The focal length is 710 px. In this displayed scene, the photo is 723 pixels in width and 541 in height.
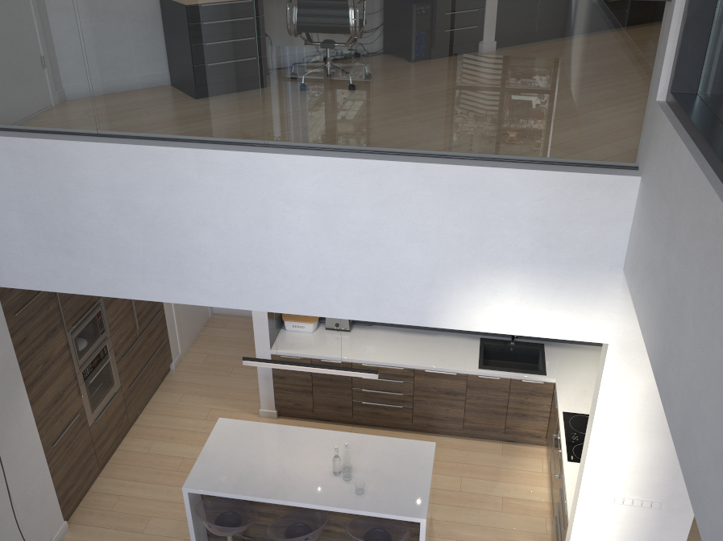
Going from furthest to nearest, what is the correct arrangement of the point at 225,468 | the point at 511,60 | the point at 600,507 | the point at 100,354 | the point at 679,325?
the point at 100,354, the point at 225,468, the point at 600,507, the point at 511,60, the point at 679,325

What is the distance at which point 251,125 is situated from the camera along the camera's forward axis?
4.01m

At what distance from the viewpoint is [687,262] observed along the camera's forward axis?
273 centimetres

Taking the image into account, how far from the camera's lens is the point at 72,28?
3.92 metres

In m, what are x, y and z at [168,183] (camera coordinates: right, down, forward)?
(-1.12, -0.50, 4.17)

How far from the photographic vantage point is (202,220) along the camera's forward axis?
4.25 metres

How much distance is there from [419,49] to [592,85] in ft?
2.94

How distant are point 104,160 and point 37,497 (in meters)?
3.04

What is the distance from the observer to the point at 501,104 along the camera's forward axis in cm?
370

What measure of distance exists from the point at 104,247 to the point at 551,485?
13.8 ft

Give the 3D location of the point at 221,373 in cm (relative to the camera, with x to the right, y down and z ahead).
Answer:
(-156, 115, 801)

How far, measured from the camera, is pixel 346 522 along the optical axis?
559cm

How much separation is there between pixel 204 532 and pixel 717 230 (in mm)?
4832

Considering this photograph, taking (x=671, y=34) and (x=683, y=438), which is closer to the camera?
(x=683, y=438)

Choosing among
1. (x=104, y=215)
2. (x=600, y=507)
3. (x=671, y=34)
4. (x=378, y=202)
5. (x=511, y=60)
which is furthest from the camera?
(x=600, y=507)

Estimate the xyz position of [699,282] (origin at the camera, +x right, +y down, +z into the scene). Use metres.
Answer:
(1.23, 0.05, 2.57)

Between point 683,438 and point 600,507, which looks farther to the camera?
point 600,507

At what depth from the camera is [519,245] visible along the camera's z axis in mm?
3960

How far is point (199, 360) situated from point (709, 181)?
662 centimetres

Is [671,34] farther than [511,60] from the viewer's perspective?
No

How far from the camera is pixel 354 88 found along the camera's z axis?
380cm

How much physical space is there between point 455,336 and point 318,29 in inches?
161

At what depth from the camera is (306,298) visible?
4.39m
